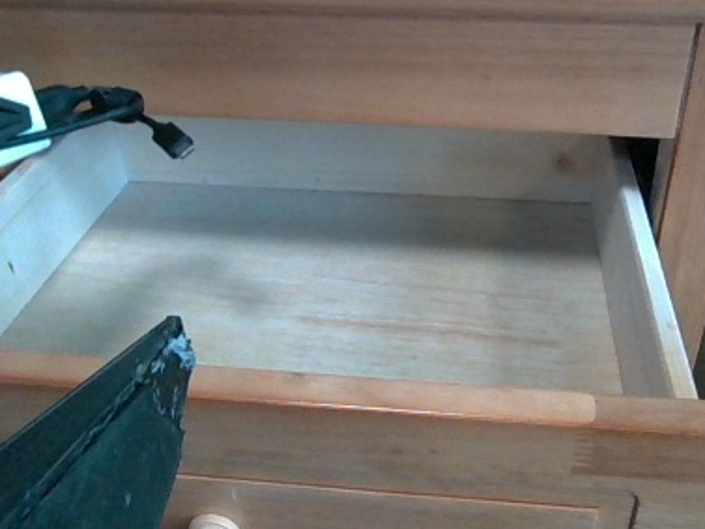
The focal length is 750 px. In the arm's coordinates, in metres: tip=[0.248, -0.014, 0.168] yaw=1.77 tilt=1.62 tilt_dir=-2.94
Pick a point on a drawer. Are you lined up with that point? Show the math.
Drawer: at (446, 410)
Where the gripper would land, going straight down: below the picture
Offset right in the picture ≈ -0.003 m
Offset up in the picture ≈ 0.090 m
Picture right, in the arm's axes = (cos(yaw), sin(yaw)) = (cos(1.77), sin(1.77)) = (-0.198, 0.980)
Picture up, in the arm's axes = (-sin(yaw), cos(yaw)) = (-0.980, -0.198)
Move = offset right × picture right + offset up × picture up = -0.003 × (-0.198, 0.980) + 0.090 × (-0.980, -0.198) = (-0.088, -0.021) m
New position = tip + move = (0.248, -0.014) + (-0.088, -0.021) = (0.160, -0.035) m
Length of the move = √((-0.088)² + (-0.021)²) = 0.090 m
Lined up (within 0.02 m)? 0.090 ≥ 0.02, so no
